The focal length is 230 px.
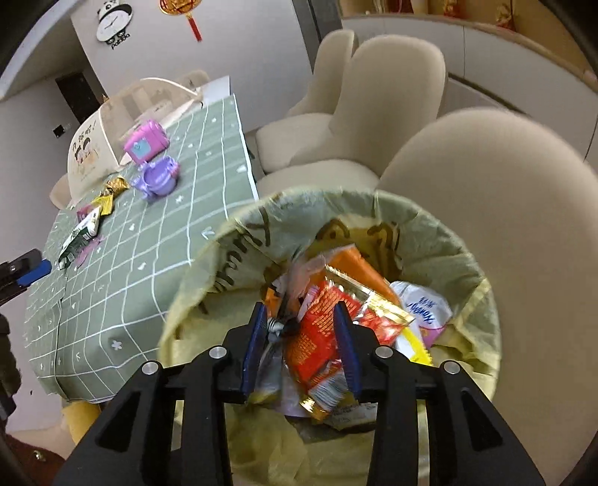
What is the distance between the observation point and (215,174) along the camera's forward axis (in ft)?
0.972

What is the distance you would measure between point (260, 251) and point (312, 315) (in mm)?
69

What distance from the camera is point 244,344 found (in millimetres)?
84

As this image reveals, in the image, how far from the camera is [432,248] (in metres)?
0.165

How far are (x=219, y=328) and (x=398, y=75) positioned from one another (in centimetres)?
59.9

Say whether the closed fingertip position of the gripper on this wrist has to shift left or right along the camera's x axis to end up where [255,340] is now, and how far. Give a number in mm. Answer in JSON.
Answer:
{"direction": "left", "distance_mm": 19}

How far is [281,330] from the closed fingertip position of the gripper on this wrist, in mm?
28

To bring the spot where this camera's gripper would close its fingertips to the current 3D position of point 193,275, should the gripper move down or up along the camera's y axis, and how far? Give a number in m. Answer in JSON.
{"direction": "up", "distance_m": 0.020}

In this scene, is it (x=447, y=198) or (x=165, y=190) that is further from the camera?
(x=165, y=190)

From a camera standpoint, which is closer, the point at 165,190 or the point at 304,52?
the point at 165,190

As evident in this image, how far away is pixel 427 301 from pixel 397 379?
0.374 feet

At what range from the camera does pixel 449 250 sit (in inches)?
6.01

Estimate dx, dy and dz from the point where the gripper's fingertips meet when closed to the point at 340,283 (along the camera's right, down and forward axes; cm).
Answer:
(2.5, -1.6, 1.6)

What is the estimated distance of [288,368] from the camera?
0.137 meters

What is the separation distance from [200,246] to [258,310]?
0.147 metres

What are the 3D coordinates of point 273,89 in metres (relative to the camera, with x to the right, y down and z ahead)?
(-0.244, -1.480, 1.737)

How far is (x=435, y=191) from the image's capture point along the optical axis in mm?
165

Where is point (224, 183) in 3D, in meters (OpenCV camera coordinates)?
(-0.097, -0.086, 0.277)

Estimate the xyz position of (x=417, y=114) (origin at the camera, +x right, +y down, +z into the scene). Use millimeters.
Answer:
(249, -288, 380)

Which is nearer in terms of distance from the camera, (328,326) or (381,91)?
(328,326)

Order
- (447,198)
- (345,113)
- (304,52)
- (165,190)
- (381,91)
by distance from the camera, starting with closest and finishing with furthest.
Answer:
(447,198)
(165,190)
(381,91)
(345,113)
(304,52)

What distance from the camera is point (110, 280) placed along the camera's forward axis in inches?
9.37

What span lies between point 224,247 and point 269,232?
0.039m

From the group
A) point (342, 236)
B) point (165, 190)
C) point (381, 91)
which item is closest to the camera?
point (342, 236)

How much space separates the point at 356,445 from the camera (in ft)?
0.310

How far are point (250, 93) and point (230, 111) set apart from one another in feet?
5.534

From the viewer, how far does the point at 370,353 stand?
8.0 cm
